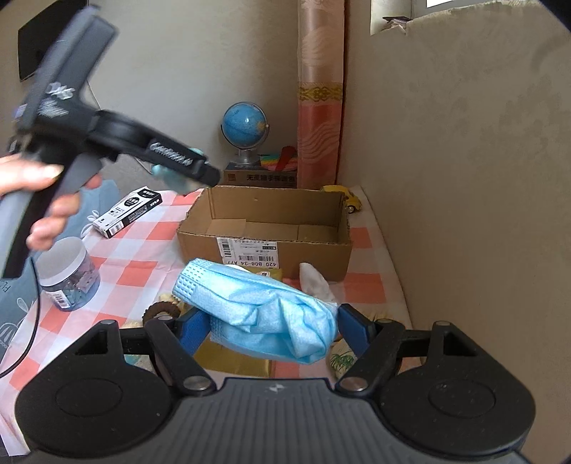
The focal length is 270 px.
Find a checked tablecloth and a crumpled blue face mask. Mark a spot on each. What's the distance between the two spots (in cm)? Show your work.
Checked tablecloth: pixel (143, 246), depth ≈ 42.1 cm
Crumpled blue face mask: pixel (257, 311), depth ≈ 11.7 cm
Difference in the image plane ≈ 22.4 cm
Depth difference = 42.1 − 11.7 = 30.4 cm
Straight-line distance = √(difference in the image plane² + depth difference²) = √(22.4² + 30.4²) = 37.8 cm
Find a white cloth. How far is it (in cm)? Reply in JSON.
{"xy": [318, 286], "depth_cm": 30.1}
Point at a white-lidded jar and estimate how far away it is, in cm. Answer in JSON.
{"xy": [68, 275], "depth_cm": 27.8}
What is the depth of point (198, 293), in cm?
11.9
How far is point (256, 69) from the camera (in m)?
1.056
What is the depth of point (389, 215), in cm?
41.6
